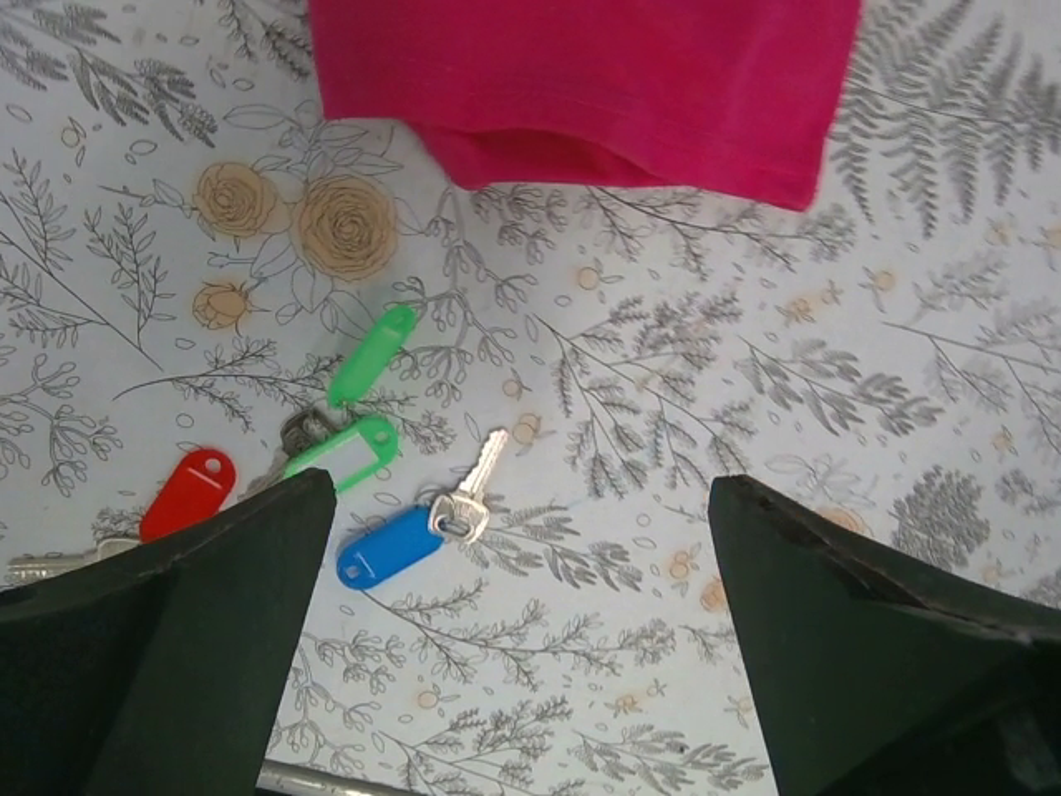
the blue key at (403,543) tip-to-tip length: 4.2 cm
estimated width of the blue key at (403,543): 2.0 cm
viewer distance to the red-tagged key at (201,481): 25.5 cm
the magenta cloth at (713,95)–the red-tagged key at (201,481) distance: 24.4 cm
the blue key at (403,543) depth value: 27.1 cm
